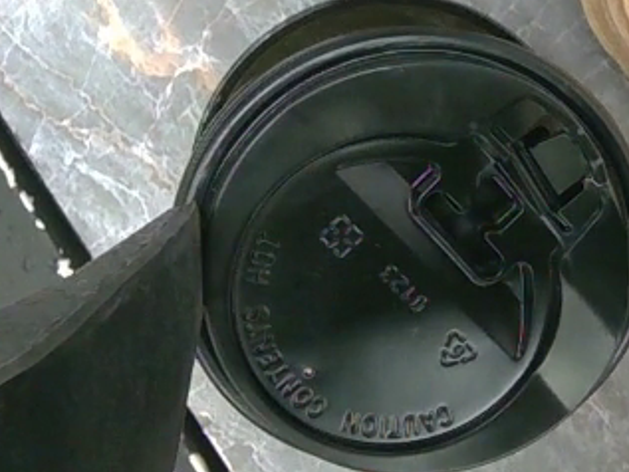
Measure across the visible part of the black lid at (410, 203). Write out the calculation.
Real size ≈ 8.1 cm
Edge pixels: (404, 31), (421, 471)
Apparent size = √((421 − 404)² + (471 − 31)²) = 440 px
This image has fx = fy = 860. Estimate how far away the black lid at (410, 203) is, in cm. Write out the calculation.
Distance from the camera = focal length × real size / apparent size = 860 × 8.1 / 440 = 15.8 cm
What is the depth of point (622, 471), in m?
0.31
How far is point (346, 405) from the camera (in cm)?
15.5
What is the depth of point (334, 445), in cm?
15.6
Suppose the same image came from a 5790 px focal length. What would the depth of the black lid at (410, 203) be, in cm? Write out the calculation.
Distance from the camera = focal length × real size / apparent size = 5790 × 8.1 / 440 = 106.6 cm
